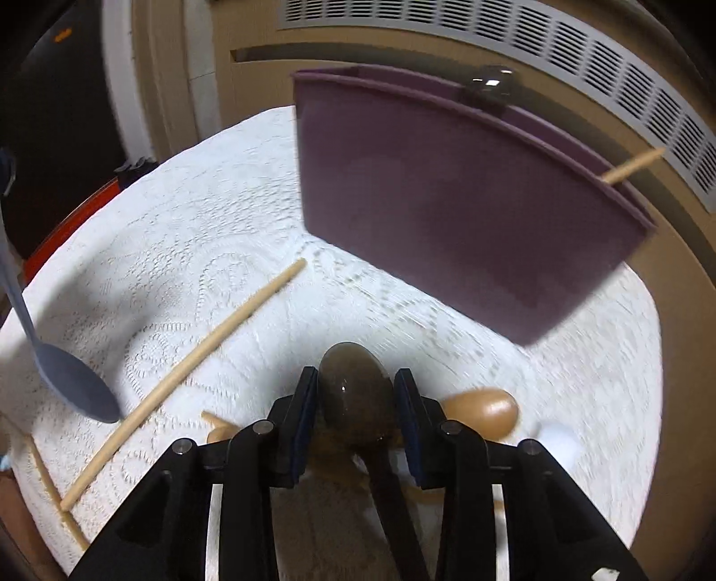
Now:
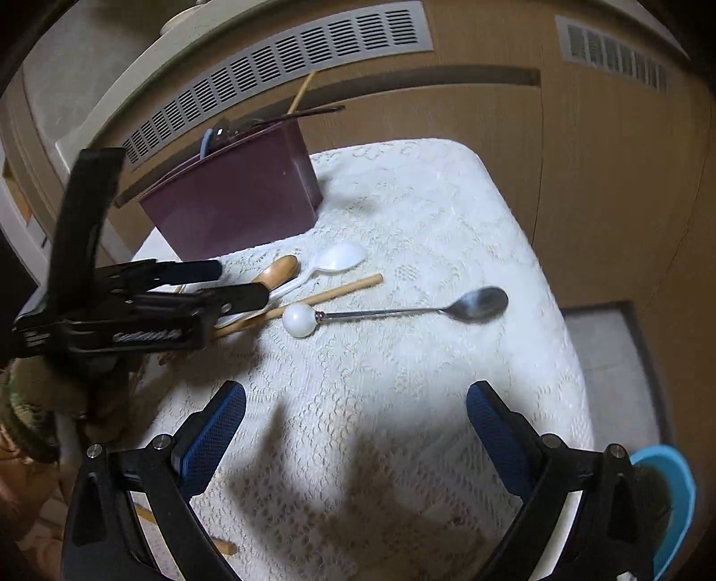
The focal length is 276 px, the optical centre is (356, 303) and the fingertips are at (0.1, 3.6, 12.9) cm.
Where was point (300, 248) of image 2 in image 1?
[519, 385]
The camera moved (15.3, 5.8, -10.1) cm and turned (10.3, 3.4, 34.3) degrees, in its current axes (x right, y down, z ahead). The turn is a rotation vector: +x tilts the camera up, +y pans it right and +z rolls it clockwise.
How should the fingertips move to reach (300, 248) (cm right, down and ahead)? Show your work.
In image 1: (519, 385)
Lens distortion: too large to triangulate
Depth ≈ 23.4 cm
Right of the camera ≈ -4.9 cm
Down from the camera ≈ -4.9 cm
Offset = (right, down, depth) - fingertips = (-4.9, -4.9, 23.4) - (0.1, 3.6, 12.9) = (-5.0, -8.5, 10.5) cm
Would closing now pinch that exact spot? no
